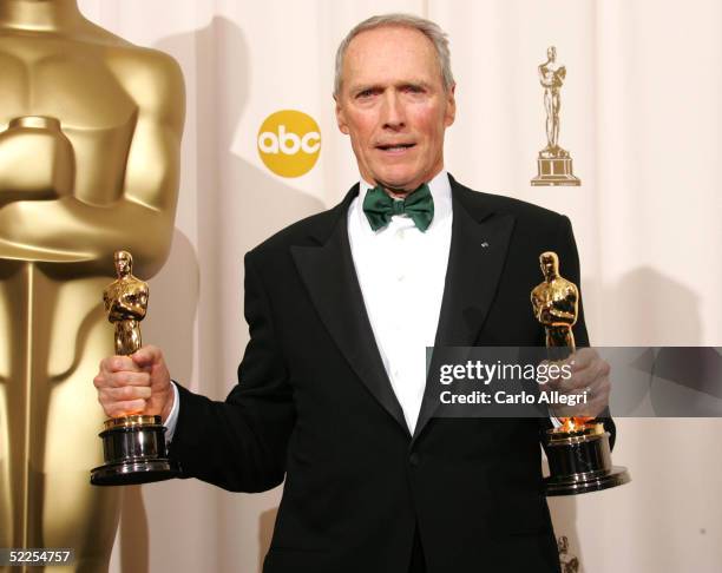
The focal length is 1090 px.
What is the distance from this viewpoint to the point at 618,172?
2.87m

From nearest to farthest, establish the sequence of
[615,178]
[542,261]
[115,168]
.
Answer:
[542,261] < [115,168] < [615,178]

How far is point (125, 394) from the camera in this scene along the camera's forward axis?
1591 mm

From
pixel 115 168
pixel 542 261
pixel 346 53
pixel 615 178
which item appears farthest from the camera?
pixel 615 178

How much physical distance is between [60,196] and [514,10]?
1.37 m

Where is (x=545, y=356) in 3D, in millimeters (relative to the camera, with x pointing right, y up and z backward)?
(300, -114, -1767)

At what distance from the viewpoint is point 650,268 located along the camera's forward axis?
9.37ft

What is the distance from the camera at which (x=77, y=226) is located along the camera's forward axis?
220cm

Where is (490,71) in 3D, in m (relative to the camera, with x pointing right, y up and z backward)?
(0.35, 0.58, -2.91)

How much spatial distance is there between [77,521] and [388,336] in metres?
0.82

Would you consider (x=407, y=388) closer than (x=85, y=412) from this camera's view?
Yes

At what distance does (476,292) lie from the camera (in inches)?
69.4

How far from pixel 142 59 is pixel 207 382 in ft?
2.93

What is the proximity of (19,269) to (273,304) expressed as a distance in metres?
0.61

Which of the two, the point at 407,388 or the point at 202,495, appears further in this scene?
the point at 202,495

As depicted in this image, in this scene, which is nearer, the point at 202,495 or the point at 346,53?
the point at 346,53

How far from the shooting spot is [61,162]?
221 centimetres

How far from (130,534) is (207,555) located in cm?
21

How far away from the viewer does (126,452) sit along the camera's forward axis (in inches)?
62.2

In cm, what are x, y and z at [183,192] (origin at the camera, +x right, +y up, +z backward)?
(-48, 25, -292)

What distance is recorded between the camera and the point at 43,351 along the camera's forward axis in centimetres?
222

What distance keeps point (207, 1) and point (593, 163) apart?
3.68 feet

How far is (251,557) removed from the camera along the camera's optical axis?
2.88m
